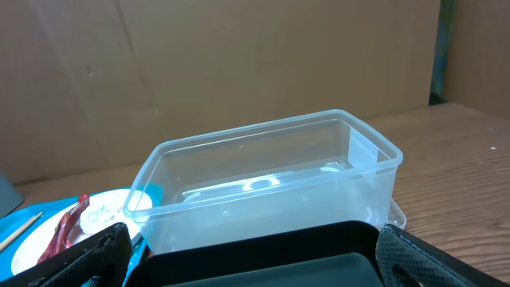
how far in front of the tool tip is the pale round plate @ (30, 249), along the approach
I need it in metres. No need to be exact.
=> roughly 0.20 metres
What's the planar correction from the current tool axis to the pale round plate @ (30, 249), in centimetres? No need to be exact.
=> 32 centimetres left and 22 centimetres down
